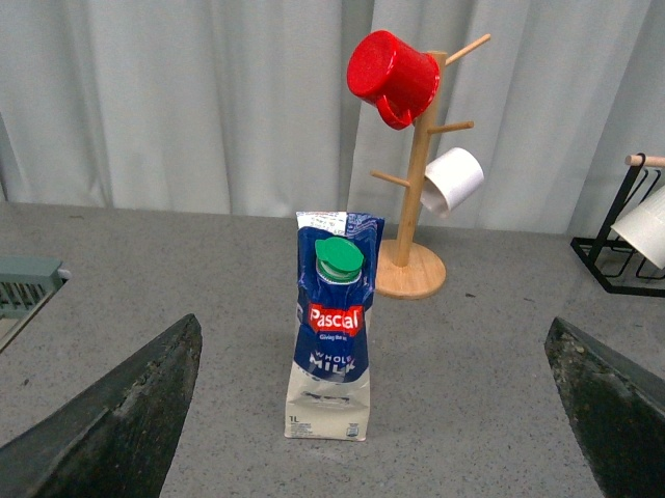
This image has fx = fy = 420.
The milk at column 330, row 343 has a width of 4.9 cm.
